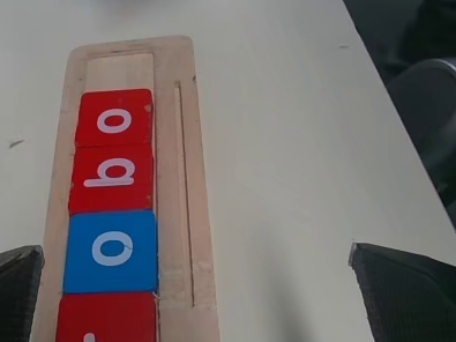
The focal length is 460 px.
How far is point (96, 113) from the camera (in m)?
0.179
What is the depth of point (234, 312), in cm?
13.9
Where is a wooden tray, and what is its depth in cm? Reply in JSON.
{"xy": [155, 64], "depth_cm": 19.9}
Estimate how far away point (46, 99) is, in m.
0.199
